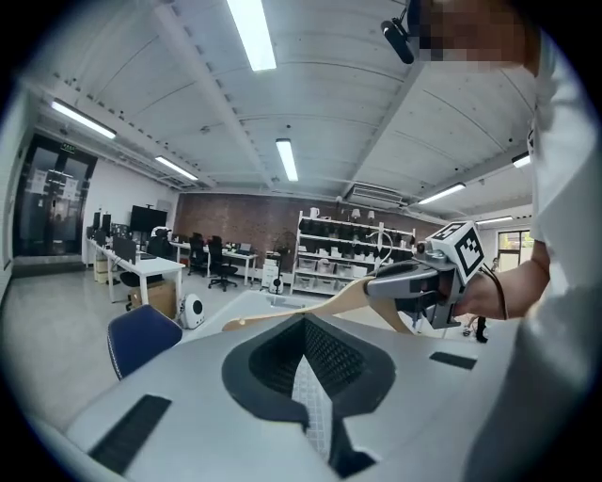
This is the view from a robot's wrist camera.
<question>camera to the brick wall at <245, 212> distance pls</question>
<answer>406 cm</answer>
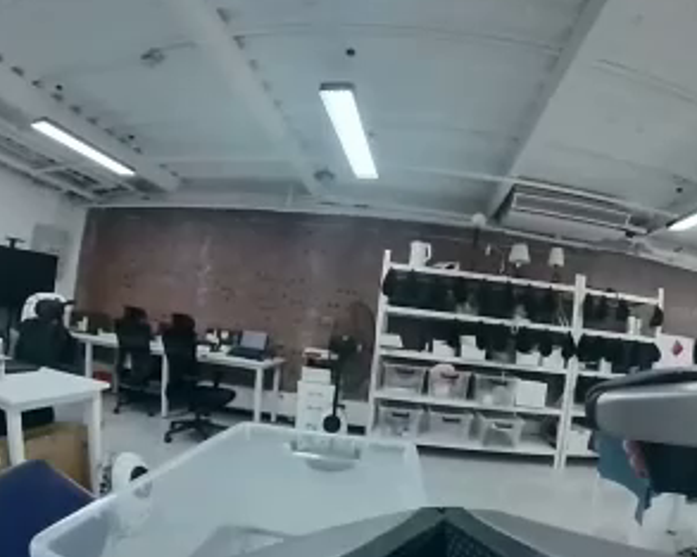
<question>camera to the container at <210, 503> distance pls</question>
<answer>68 cm</answer>
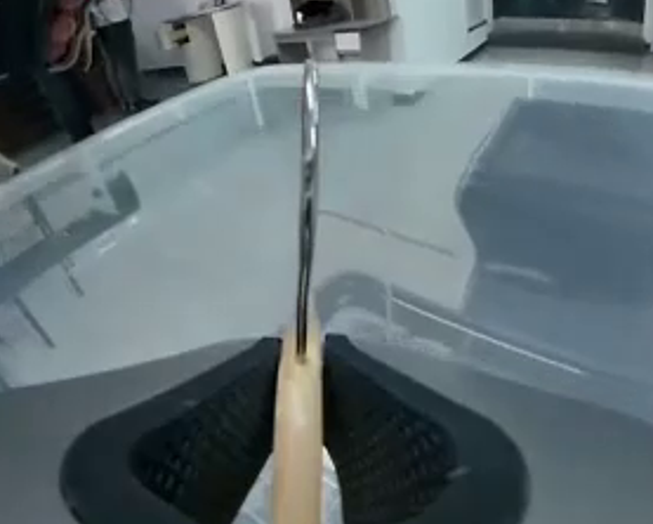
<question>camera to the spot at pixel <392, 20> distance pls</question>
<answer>222 cm</answer>
